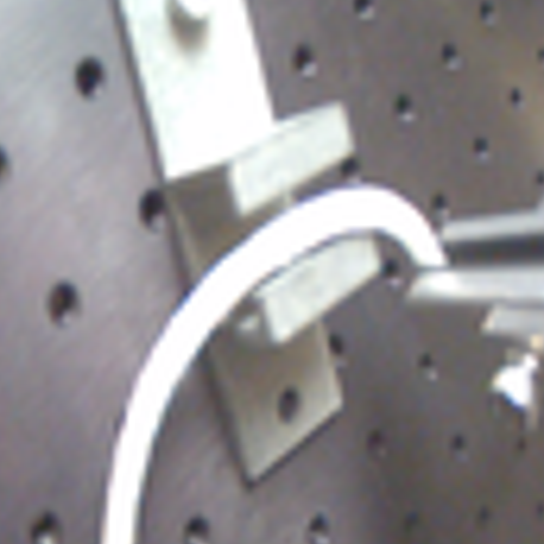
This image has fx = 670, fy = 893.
Input: Could you check if point column 287, row 351 is closer to the camera than 8 cm? Return a boolean.
Output: False
Input: Camera distance of point column 370, row 79? Round it.
Output: Approximately 17 cm
Input: is point column 540, row 477 nearer to camera compared to point column 66, row 483
Return a boolean.
Output: False
Input: In this picture, how far from the camera is point column 275, row 414? Round it.
Output: Approximately 15 cm
Input: Is point column 110, row 28 more distant from the camera than 28 cm? Return a boolean.
Output: False
Input: Between point column 370, row 79 and point column 66, row 483, how far is it? Round it.
Output: Approximately 11 cm
